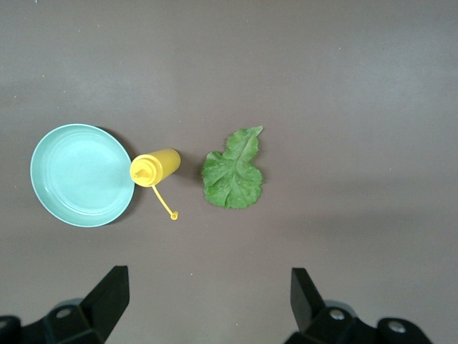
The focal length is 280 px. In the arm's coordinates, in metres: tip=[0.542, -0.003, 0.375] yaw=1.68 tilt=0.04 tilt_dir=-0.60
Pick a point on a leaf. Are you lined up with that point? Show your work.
Leaf: at (232, 182)
Spot straight below the gripper: (228, 175)
Offset right in the picture ≈ 0.008 m
Offset up in the picture ≈ -0.013 m
Picture right, in the arm's axes = (cos(yaw), sin(yaw)) = (cos(1.68), sin(1.68)) = (-0.109, 0.994)
Picture up, in the arm's axes = (-sin(yaw), cos(yaw)) = (-0.994, -0.109)
Move = offset right × picture right + offset up × picture up = 0.008 × (-0.109, 0.994) + (-0.013) × (-0.994, -0.109) = (0.012, 0.009) m
Goal = tip + move = (0.542, -0.003) + (0.012, 0.009) = (0.554, 0.006) m
Length of the move = √(0.012² + 0.009²) = 0.015 m
Lined up (within 0.02 m)? 0.015 < 0.02, so yes
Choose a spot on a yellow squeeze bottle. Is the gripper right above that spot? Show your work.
Yellow squeeze bottle: at (152, 168)
Spot straight below the gripper: (228, 175)
Offset right in the picture ≈ -0.103 m
Offset up in the picture ≈ 0.034 m
Picture right, in the arm's axes = (cos(yaw), sin(yaw)) = (cos(1.68), sin(1.68)) = (-0.109, 0.994)
Picture up, in the arm's axes = (-sin(yaw), cos(yaw)) = (-0.994, -0.109)
Move = offset right × picture right + offset up × picture up = -0.103 × (-0.109, 0.994) + 0.034 × (-0.994, -0.109) = (-0.023, -0.106) m
Goal = tip + move = (0.542, -0.003) + (-0.023, -0.106) = (0.519, -0.109) m
Length of the move = √((-0.023)² + (-0.106)²) = 0.108 m
Lined up (within 0.02 m)? 0.108 ≥ 0.02, so no
